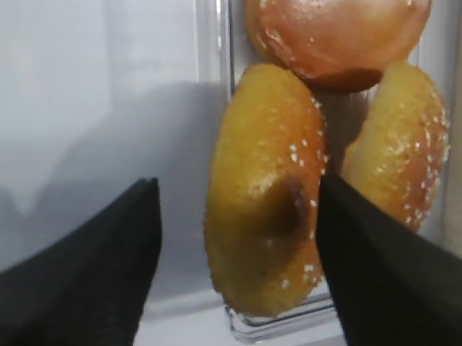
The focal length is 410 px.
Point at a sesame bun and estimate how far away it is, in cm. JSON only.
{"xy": [264, 188], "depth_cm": 12.1}
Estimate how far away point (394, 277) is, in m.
0.069
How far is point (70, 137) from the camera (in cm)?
17.6
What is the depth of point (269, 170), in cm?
12.3
